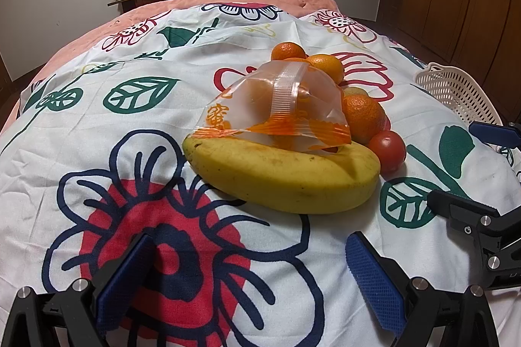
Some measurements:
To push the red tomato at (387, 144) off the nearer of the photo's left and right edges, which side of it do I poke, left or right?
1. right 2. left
2.
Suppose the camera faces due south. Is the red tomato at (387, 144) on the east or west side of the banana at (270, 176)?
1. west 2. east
1.
